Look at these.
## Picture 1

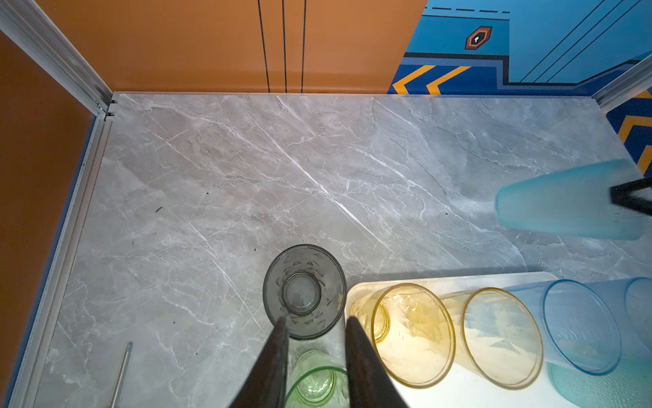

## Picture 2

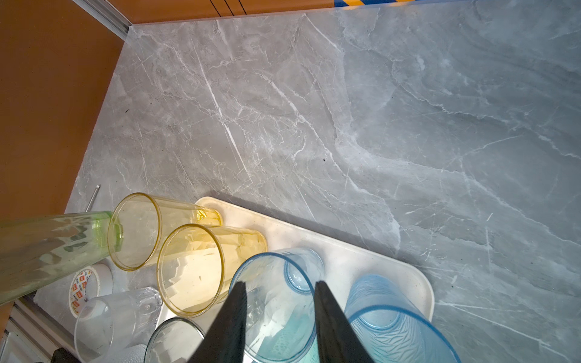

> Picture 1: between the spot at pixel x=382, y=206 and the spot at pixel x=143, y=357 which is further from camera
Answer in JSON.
{"result": "spot at pixel x=382, y=206"}
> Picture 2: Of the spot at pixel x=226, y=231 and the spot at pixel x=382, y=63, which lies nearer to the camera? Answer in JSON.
{"result": "spot at pixel x=226, y=231"}
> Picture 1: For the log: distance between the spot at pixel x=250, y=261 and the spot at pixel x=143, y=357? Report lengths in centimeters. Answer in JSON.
{"result_cm": 17.5}
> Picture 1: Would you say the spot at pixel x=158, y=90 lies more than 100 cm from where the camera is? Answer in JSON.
{"result": false}
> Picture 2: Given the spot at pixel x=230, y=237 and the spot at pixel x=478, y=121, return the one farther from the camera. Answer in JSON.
{"result": "spot at pixel x=478, y=121"}
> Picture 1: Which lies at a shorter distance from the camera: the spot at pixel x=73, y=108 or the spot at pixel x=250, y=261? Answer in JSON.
{"result": "spot at pixel x=250, y=261"}
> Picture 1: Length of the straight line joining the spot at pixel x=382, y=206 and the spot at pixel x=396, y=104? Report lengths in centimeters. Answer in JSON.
{"result_cm": 23.7}
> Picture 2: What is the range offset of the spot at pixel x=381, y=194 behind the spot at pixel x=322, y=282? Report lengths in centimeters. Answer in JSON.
{"result_cm": 20.2}
